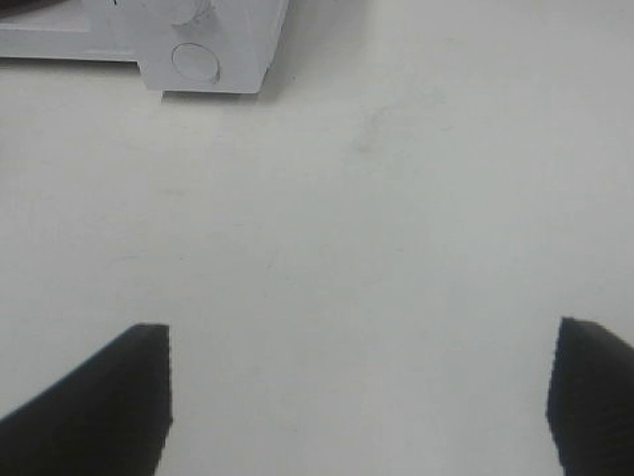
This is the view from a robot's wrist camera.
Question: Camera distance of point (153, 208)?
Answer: Point (153, 208) sits about 48.5 centimetres away.

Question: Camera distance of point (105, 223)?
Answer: Point (105, 223) sits about 47.9 centimetres away.

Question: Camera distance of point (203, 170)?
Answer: Point (203, 170) sits about 50.4 centimetres away.

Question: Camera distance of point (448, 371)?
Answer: Point (448, 371) sits about 39.0 centimetres away.

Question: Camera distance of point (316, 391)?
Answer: Point (316, 391) sits about 38.9 centimetres away.

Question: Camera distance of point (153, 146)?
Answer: Point (153, 146) sits about 52.4 centimetres away.

